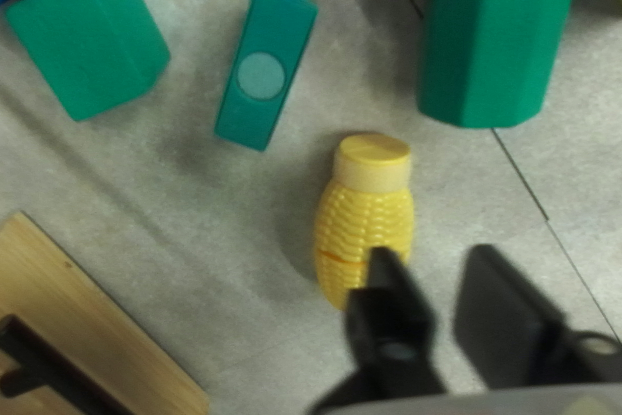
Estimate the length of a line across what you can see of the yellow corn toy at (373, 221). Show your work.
True size: about 3.7 cm
Edge pixels: (315, 221), (413, 221)
Size in pixels = 413 - 315 = 98 px
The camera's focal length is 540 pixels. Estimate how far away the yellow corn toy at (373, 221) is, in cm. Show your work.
Distance = focal length * true size / size in pixels = 540 * 3.7 / 98 = 20.4 cm
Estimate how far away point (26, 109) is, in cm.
22.7
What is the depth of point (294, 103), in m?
0.21
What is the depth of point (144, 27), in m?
0.18
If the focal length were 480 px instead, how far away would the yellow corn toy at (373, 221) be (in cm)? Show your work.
Distance = focal length * true size / size in pixels = 480 * 3.7 / 98 = 18.1 cm
